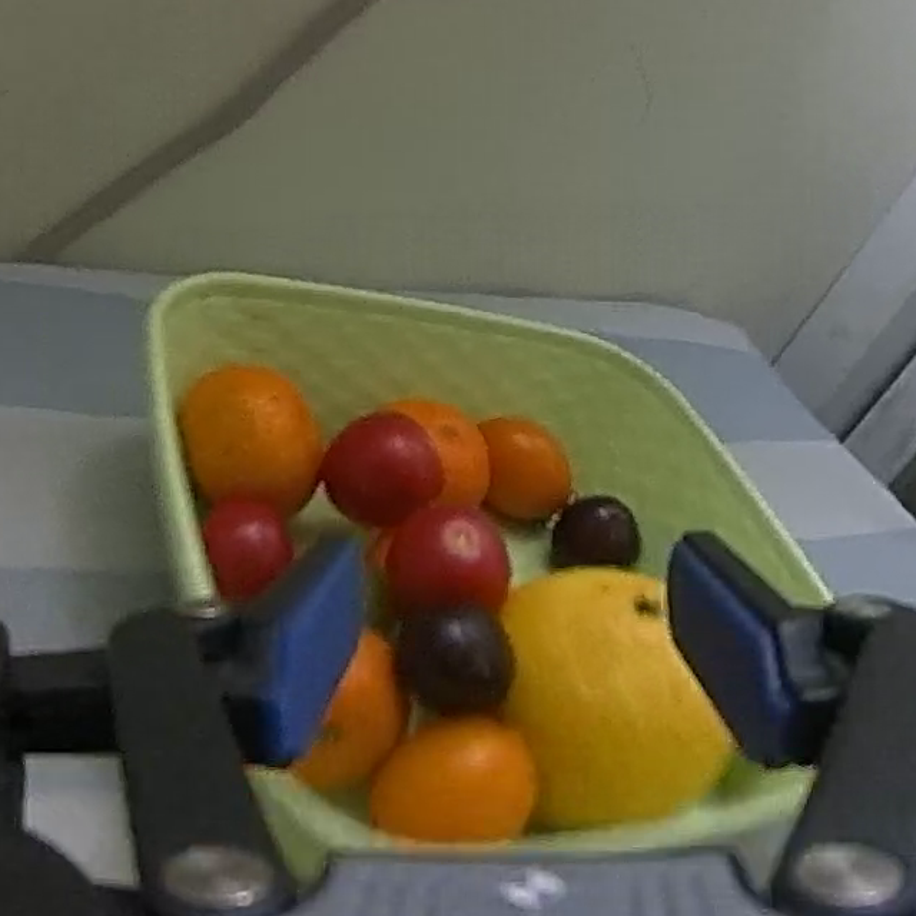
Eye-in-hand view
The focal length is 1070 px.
[request] To carry the dark plum over to the big yellow fruit at <613, 700>, should the arm head toward the right side of the frame?
[reply] yes
[request] Which direction, as seen by the camera, would carry the big yellow fruit at <613, 700> away from the dark plum rather than toward it: left or right?
[reply] right
